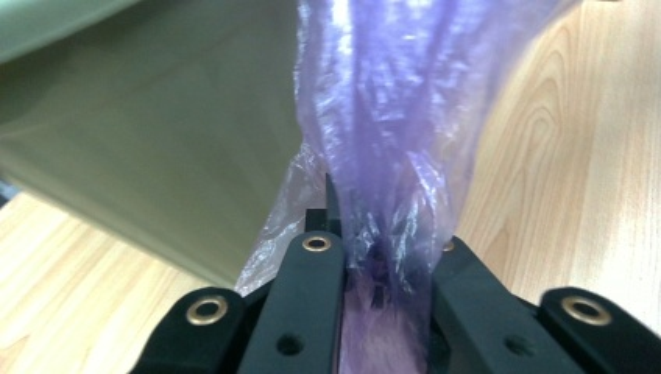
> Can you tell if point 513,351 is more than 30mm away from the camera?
yep
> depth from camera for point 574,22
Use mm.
323mm
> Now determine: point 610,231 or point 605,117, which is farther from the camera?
point 605,117
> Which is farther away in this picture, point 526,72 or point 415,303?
point 526,72
